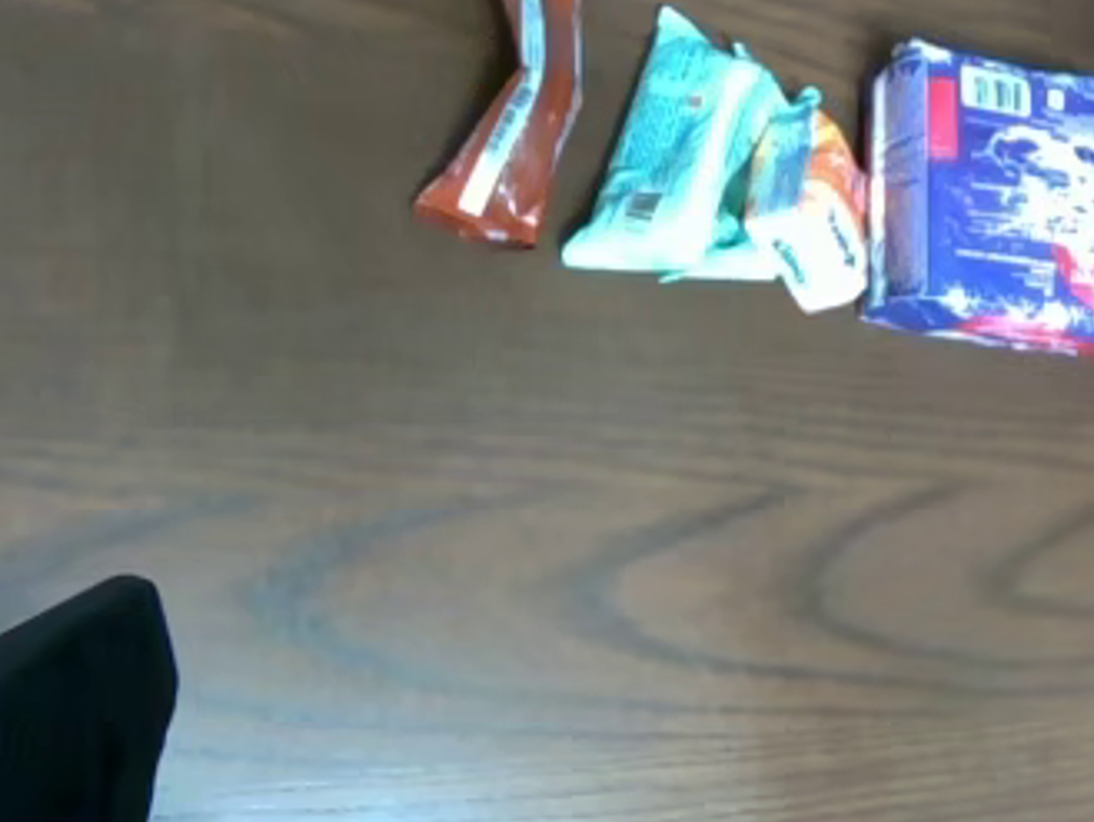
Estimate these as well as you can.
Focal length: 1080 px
Which half of the photo would a careless crop have to discard to lose the purple box seen at (1015,171), left or right?
a: left
b: right

b

If a marble started at the orange-and-white packet seen at (806,178) and rolled straight toward the right edge of the photo, would it cross the photo's centre line?
a: no
b: yes

a

